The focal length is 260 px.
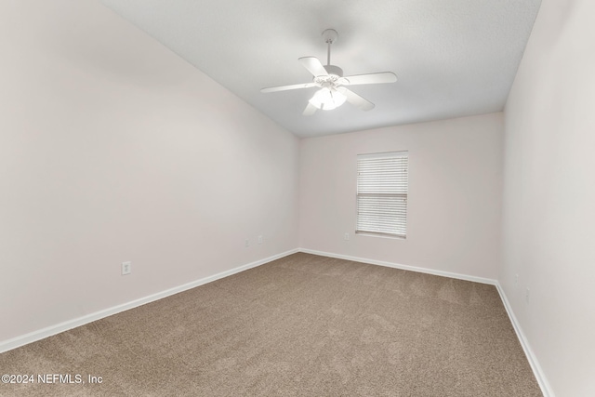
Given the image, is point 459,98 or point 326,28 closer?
point 326,28

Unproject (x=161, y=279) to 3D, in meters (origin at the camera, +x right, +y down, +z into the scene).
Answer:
(-1.49, 0.89, 2.82)

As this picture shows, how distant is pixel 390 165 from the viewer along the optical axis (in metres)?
4.19

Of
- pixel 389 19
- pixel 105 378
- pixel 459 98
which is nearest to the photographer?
pixel 105 378

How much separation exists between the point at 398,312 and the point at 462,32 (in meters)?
2.52

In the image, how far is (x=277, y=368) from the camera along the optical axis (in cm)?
167

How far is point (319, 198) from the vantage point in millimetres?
4863

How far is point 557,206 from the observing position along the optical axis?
1.42 metres

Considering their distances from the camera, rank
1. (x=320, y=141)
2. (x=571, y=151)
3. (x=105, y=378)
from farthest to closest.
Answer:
(x=320, y=141), (x=105, y=378), (x=571, y=151)

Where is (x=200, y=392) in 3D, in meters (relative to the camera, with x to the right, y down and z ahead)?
(-0.55, 1.10, 1.46)

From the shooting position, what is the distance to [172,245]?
9.58ft

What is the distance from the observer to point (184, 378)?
1564 millimetres

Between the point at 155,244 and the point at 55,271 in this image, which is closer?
the point at 55,271

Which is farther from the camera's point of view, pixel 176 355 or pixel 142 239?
pixel 142 239

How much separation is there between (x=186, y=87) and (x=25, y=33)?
1.32m

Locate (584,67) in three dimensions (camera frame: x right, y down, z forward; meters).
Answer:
(1.31, -0.60, 1.18)

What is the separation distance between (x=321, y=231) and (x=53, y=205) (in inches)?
147

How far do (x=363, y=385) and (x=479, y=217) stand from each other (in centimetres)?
294

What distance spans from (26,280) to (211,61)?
2.62m

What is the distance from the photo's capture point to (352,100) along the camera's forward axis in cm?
230

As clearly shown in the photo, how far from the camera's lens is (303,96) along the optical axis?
11.3 feet

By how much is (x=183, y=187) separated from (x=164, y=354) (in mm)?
1769

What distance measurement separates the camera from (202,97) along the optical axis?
3184mm
